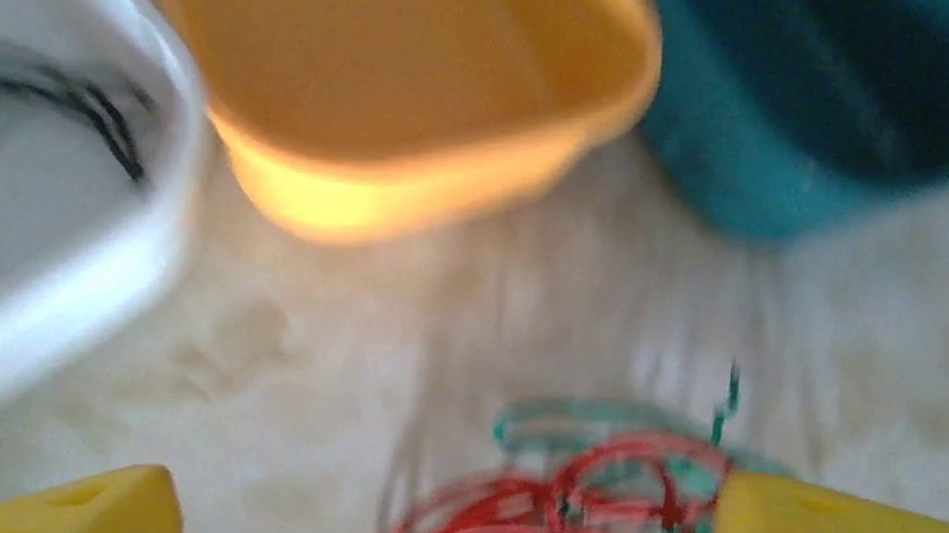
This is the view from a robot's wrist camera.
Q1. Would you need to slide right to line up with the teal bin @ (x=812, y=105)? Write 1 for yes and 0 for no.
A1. 1

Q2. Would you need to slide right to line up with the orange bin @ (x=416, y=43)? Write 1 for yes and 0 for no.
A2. 0

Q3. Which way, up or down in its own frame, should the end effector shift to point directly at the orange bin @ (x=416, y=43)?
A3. Go up.

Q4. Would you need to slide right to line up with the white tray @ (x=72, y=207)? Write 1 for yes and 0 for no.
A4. 0

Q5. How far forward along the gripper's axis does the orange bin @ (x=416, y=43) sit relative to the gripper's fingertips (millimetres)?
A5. Around 231mm to go.

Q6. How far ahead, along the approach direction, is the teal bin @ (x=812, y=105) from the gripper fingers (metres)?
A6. Estimated 0.26m.

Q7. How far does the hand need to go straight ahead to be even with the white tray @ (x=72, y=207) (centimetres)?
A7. About 14cm, forward only.

